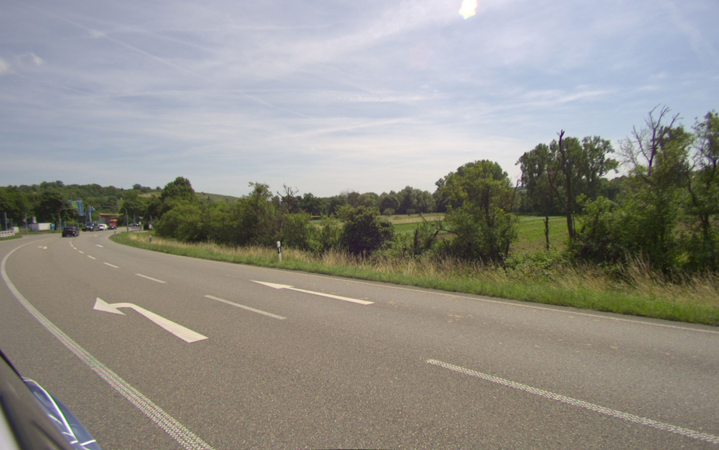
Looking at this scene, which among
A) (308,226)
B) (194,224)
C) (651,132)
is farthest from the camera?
(194,224)

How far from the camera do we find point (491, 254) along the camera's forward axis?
15866 millimetres

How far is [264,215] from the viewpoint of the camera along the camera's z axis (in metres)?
33.7

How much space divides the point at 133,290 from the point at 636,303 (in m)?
10.7

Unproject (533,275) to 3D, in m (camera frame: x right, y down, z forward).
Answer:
(6.09, 1.69, 12.65)

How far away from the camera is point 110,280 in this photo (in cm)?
1116

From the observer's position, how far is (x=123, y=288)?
32.0 ft

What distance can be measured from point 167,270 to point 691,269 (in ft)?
56.5

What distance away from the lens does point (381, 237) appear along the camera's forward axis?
2130 centimetres

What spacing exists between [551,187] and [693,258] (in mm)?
5638

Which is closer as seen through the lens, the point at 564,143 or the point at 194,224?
the point at 564,143

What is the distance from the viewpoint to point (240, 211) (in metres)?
33.6

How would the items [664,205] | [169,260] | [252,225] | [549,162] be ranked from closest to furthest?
1. [664,205]
2. [549,162]
3. [169,260]
4. [252,225]

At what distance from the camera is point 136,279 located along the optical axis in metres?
11.3

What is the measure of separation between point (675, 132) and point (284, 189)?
83.7 ft

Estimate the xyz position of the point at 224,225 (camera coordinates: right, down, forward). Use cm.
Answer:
(-1189, 15, 3432)

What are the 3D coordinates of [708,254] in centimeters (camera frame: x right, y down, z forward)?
(1021, 84, 1077)

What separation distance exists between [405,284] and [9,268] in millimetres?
16512

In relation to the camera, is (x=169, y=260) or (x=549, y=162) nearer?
(x=549, y=162)

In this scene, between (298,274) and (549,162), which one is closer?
(298,274)

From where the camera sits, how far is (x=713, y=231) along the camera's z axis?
37.8ft

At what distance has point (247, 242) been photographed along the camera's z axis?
31921mm

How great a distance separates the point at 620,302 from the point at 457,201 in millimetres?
12594
